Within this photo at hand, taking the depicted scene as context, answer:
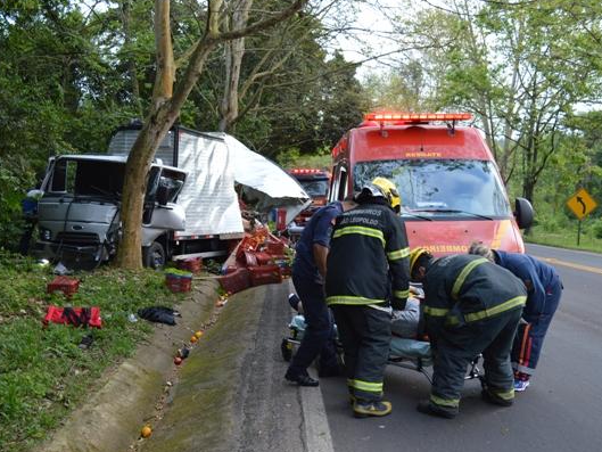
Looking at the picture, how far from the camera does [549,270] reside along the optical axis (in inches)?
229

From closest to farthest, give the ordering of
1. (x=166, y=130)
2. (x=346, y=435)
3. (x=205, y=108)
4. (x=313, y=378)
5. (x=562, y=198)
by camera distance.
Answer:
(x=346, y=435), (x=313, y=378), (x=166, y=130), (x=205, y=108), (x=562, y=198)

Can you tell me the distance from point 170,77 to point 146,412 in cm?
668

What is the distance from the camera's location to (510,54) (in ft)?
111

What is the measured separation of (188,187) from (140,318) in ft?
20.0

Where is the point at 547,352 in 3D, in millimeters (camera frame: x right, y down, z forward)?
(2732, 1398, 7529)

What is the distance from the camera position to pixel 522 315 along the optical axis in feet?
18.9

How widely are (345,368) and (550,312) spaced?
1.82 m

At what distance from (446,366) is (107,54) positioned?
51.6 feet

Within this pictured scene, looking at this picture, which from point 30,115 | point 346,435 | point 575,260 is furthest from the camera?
point 575,260

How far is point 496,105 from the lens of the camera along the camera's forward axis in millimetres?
35358

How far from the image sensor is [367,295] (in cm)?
516

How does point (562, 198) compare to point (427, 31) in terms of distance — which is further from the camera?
point (562, 198)

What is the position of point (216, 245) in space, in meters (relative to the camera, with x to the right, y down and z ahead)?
(-1.93, 0.44, 15.61)

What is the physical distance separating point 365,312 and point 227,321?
473 centimetres

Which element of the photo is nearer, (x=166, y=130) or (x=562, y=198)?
(x=166, y=130)

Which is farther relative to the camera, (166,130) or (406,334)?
(166,130)

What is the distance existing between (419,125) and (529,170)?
32.0 metres

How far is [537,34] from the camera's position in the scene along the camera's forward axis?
31017mm

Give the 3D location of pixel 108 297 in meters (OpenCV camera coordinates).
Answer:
(-2.46, 0.92, 8.72)

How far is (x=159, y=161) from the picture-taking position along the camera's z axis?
12796mm

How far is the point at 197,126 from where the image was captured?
2817 cm

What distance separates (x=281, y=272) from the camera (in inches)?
500
